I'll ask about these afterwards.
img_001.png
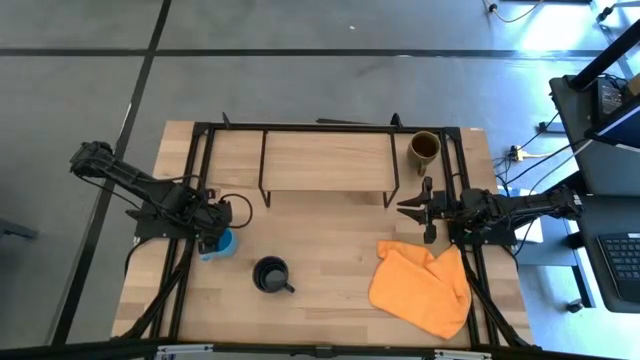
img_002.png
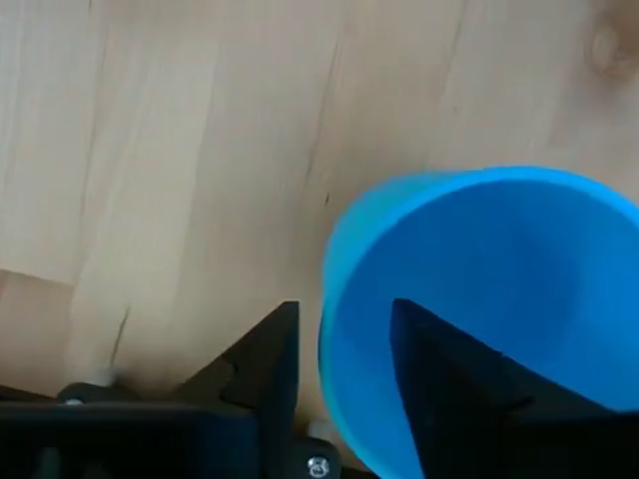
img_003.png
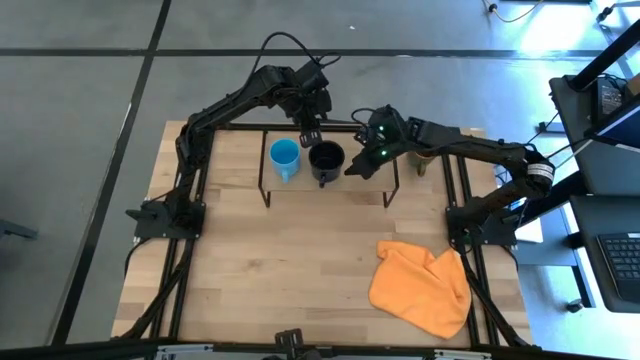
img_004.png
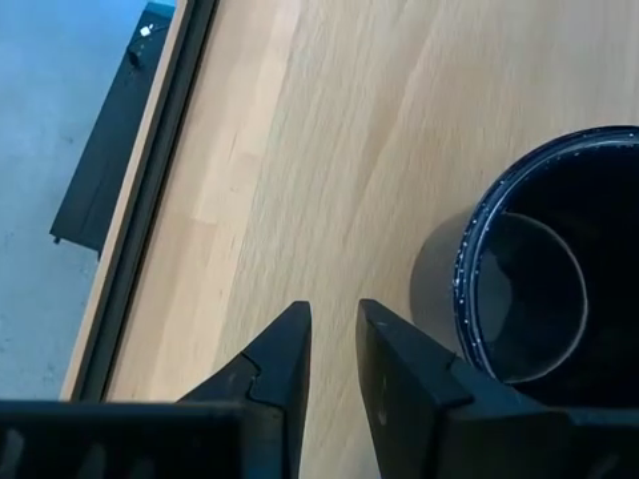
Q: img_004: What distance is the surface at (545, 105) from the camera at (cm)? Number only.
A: 23.2
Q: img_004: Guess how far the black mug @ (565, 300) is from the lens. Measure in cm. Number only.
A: 20.7
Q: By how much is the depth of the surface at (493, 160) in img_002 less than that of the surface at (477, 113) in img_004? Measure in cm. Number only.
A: 4.3
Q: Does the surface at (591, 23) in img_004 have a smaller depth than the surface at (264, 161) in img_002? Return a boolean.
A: False
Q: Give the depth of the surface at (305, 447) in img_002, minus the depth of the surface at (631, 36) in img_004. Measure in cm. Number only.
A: -7.4
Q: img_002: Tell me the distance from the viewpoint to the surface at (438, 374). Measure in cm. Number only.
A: 7.8
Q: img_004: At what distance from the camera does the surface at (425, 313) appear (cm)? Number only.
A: 21.2
